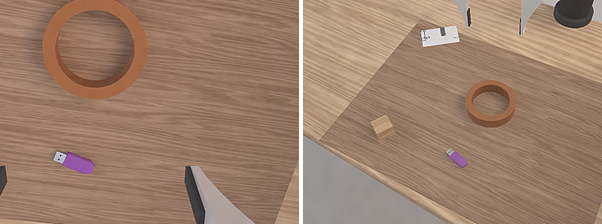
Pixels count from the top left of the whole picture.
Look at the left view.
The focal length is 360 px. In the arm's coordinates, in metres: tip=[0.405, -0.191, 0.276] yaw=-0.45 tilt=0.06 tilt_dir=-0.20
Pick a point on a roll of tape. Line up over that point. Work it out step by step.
Roll of tape: pixel (87, 85)
Where the gripper would land: (97, 53)
Error right in the picture ~ -0.010 m
Error up in the picture ~ -0.028 m
Picture right, in the arm's axes = (cos(yaw), sin(yaw)) = (cos(-0.45), sin(-0.45)) = (0.900, -0.435)
Picture up, in the arm's axes = (-sin(yaw), cos(yaw)) = (0.435, 0.900)
Move = error right * picture right + error up * picture up = -0.010 * (0.900, -0.435) + (-0.028) * (0.435, 0.900) = (-0.021, -0.021) m
Target = tip + move = (0.405, -0.191) + (-0.021, -0.021) = (0.384, -0.212) m
Distance to move = sqrt((-0.021)**2 + (-0.021)**2) = 0.030 m
Already lined up (within 0.02 m)? 0.030 >= 0.02, so no
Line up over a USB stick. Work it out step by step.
USB stick: pixel (74, 162)
Where the gripper would land: (97, 53)
Error right in the picture ~ -0.028 m
Error up in the picture ~ -0.122 m
Picture right, in the arm's axes = (cos(yaw), sin(yaw)) = (cos(-0.45), sin(-0.45)) = (0.900, -0.435)
Picture up, in the arm's axes = (-sin(yaw), cos(yaw)) = (0.435, 0.900)
Move = error right * picture right + error up * picture up = -0.028 * (0.900, -0.435) + (-0.122) * (0.435, 0.900) = (-0.078, -0.098) m
Target = tip + move = (0.405, -0.191) + (-0.078, -0.098) = (0.327, -0.289) m
Distance to move = sqrt((-0.078)**2 + (-0.098)**2) = 0.125 m
Already lined up (within 0.02 m)? 0.125 >= 0.02, so no
